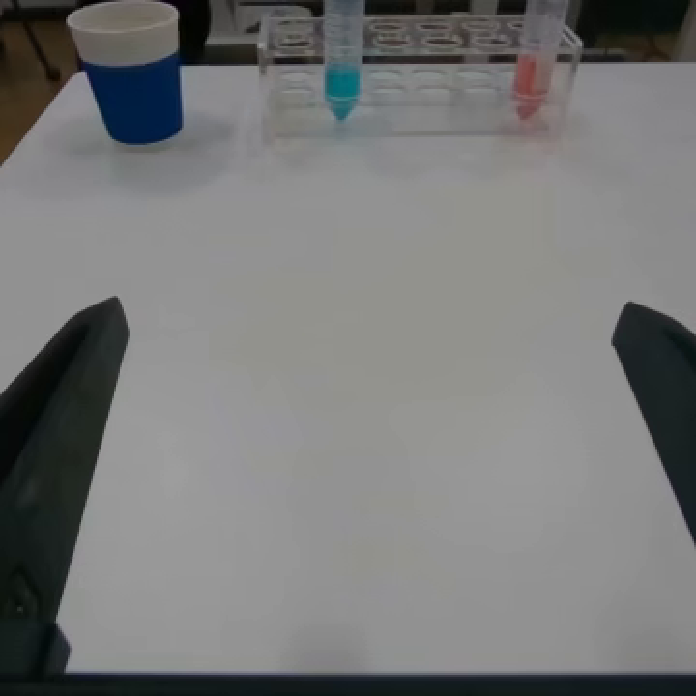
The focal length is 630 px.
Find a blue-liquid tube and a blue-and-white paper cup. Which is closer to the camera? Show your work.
Blue-liquid tube: pixel (339, 99), depth: about 47.7 cm
Blue-and-white paper cup: pixel (132, 70), depth: about 43.3 cm
Compare the depths: 43.3 < 47.7
Answer: blue-and-white paper cup
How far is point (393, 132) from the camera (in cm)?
50.5
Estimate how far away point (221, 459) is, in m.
0.276
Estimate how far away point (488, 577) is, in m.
0.236
